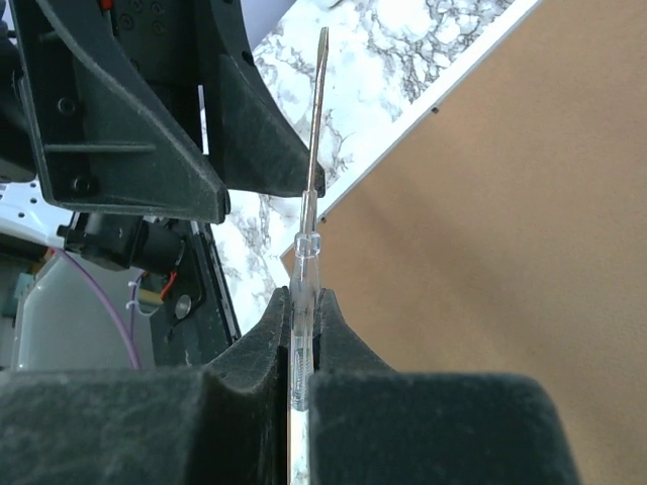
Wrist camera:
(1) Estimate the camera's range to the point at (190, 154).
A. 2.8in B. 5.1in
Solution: B. 5.1in
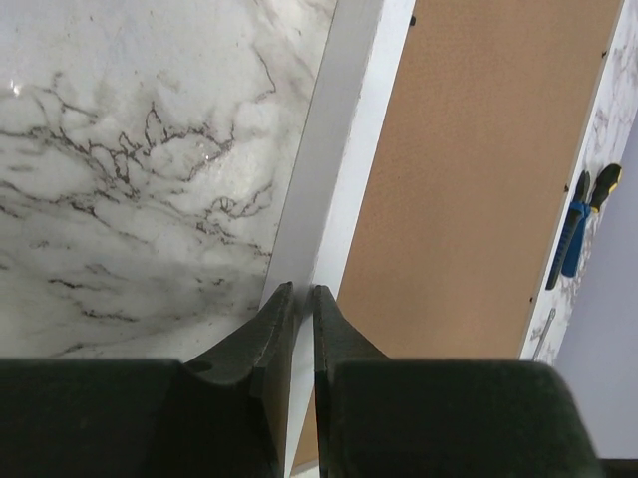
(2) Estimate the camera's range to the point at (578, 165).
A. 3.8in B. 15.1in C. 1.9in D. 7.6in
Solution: B. 15.1in
